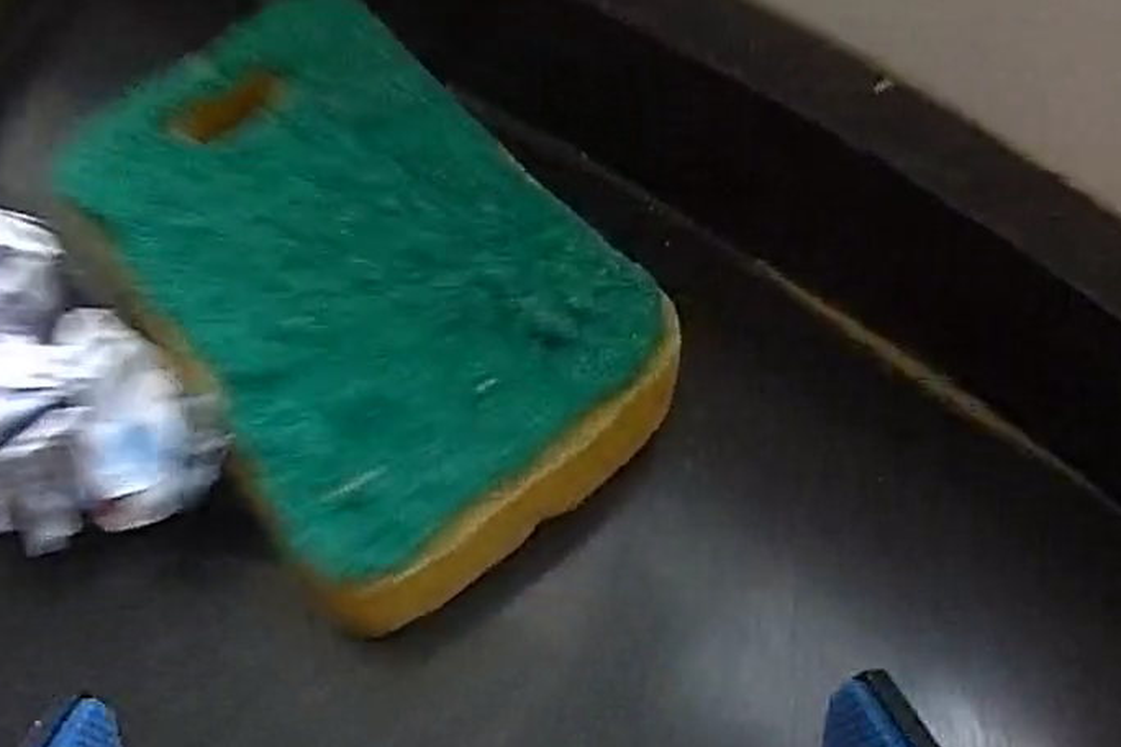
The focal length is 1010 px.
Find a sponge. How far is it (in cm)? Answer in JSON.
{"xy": [431, 353], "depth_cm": 14.0}
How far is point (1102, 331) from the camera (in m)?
0.132
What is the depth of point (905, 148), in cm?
14.1
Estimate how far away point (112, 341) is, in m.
0.143
